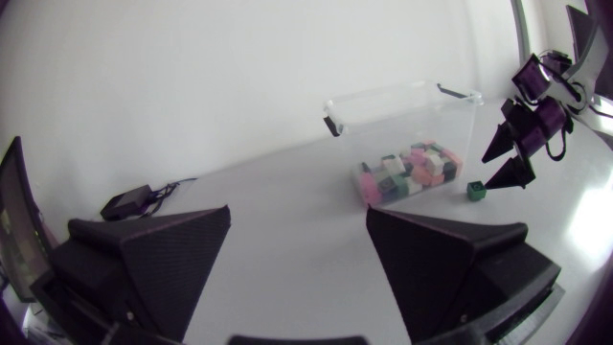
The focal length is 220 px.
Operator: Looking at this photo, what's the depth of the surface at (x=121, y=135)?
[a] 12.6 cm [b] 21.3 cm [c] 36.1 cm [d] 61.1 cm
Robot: d
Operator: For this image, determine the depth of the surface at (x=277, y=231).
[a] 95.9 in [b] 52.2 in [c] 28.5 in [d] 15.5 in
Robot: d
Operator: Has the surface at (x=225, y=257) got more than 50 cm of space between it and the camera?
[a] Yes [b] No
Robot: b
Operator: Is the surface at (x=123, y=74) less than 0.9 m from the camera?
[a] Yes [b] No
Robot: a
